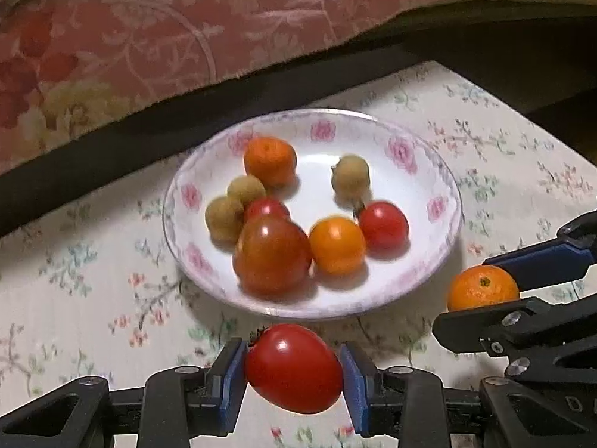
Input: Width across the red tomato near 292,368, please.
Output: approx. 3.3 centimetres
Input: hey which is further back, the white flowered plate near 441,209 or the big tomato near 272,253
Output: the white flowered plate
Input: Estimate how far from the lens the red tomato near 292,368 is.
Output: approx. 13.6 centimetres
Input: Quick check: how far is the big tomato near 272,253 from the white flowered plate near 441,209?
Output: approx. 11.1 centimetres
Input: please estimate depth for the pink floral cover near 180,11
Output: approx. 29.3 centimetres
